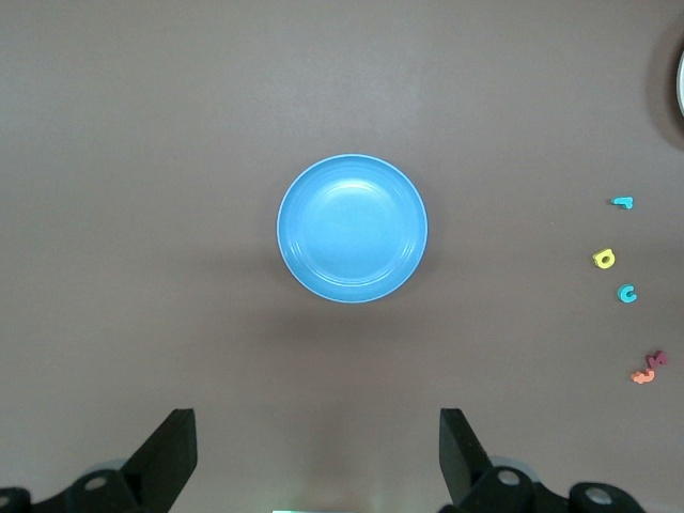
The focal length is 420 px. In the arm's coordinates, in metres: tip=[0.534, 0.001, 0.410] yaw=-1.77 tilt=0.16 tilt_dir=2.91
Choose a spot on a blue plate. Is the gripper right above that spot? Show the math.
Blue plate: pixel (353, 219)
Going straight down, the gripper lands at: (339, 231)
Gap right in the picture ≈ 0.019 m
Gap up in the picture ≈ 0.015 m
Picture right, in the arm's axes = (cos(yaw), sin(yaw)) = (cos(-1.77), sin(-1.77)) = (-0.198, -0.980)
Picture up, in the arm's axes = (-sin(yaw), cos(yaw)) = (0.980, -0.198)
Move = gap right × picture right + gap up × picture up = 0.019 × (-0.198, -0.980) + 0.015 × (0.980, -0.198) = (0.011, -0.022) m
Goal = tip + move = (0.534, 0.001) + (0.011, -0.022) = (0.545, -0.021) m
Distance to move = √(0.011² + (-0.022)²) = 0.025 m
Lined up (within 0.02 m)? 0.025 ≥ 0.02, so no
